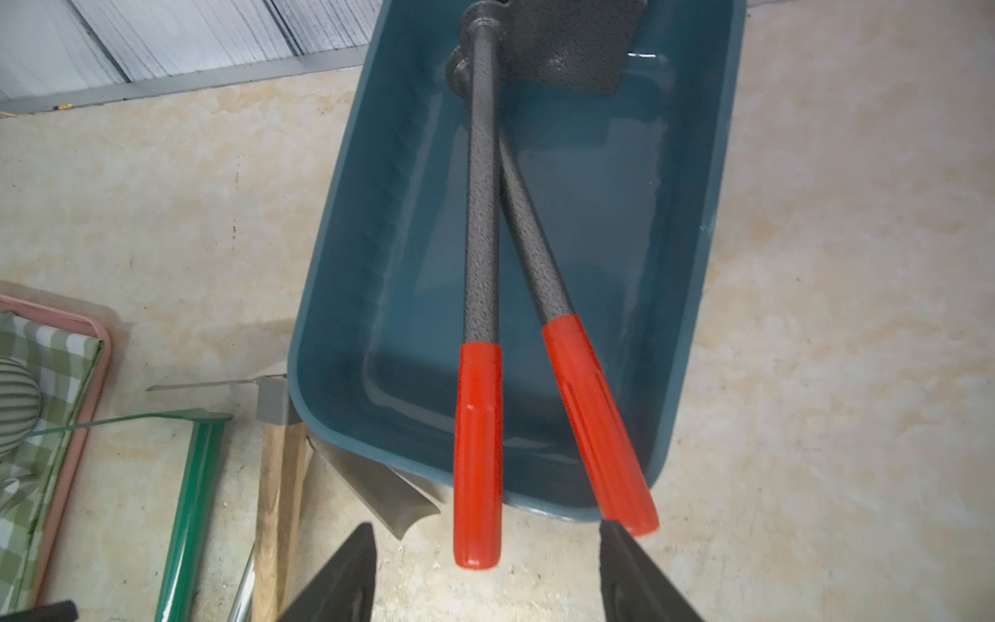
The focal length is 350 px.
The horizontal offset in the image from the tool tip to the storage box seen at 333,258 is 4.6 in left.
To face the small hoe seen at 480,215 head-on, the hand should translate 0.3 in left and 1.9 in up.
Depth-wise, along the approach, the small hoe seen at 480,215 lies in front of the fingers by 6.5 in.
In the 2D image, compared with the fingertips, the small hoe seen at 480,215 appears higher.
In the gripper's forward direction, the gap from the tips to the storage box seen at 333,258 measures 7.3 in.
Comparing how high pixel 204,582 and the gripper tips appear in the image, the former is lower.
